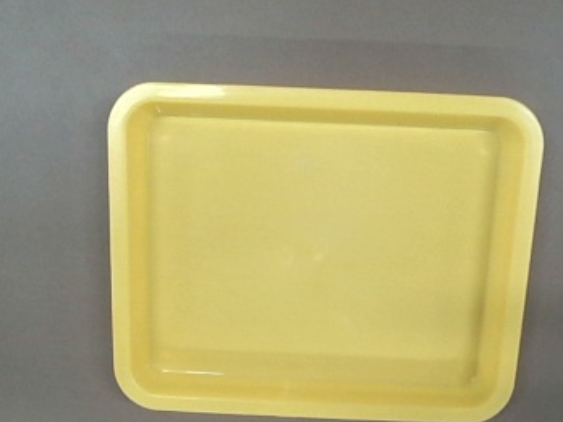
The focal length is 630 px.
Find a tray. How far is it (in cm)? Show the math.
Pixel: (321, 246)
Edges: (110, 244), (527, 261)
Apparent span = √((527 − 110)² + (261 − 244)²) = 417 px
Physical span ≈ 33.5 cm
Distance = focal length × physical span / apparent span = 630 × 33.5 / 417 = 50.6 cm
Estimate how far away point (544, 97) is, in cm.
49.2
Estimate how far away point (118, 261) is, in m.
0.505
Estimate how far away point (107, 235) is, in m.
0.523
